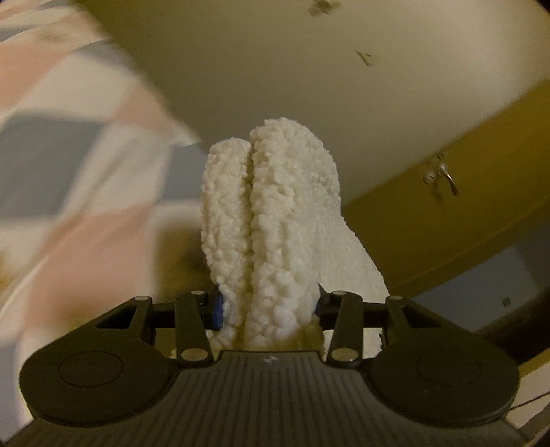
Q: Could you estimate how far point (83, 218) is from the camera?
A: 23.9 cm.
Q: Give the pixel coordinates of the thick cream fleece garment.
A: (272, 220)
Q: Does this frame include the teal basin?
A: Nope.
